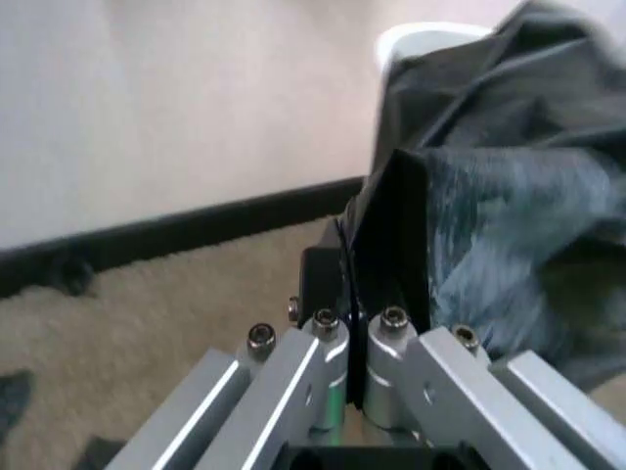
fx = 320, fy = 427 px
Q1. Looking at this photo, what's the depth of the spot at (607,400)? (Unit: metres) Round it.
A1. 0.41 metres.

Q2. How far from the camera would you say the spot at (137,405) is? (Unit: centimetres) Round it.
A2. 34 centimetres.

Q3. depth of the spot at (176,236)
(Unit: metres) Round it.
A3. 0.45 metres.

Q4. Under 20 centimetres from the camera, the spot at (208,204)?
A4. No.

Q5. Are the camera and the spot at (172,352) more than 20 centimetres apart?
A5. Yes.

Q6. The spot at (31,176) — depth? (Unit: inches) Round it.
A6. 13 inches.

